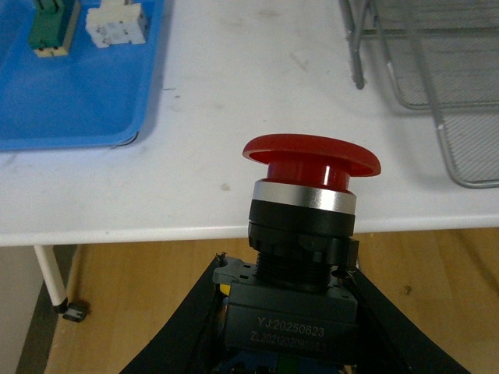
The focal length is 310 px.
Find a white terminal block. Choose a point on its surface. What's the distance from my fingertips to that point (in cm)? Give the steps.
Where the fingertips would meet: pixel (276, 257), depth ~ 10.2 cm
White terminal block: pixel (118, 22), depth ~ 43.9 cm
Forward = object depth - fingertip depth = 43.9 - 10.2 = 33.7 cm
Right of the fingertips ~ -19.5 cm
Down from the fingertips ~ -26.2 cm
Distance = sqrt(forward**2 + right**2 + down**2) = sqrt(33.7**2 + (-19.5)**2 + (-26.2)**2) = 46.9 cm
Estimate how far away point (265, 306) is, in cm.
7.4
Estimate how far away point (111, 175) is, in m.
0.377
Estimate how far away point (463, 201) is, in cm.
33.9
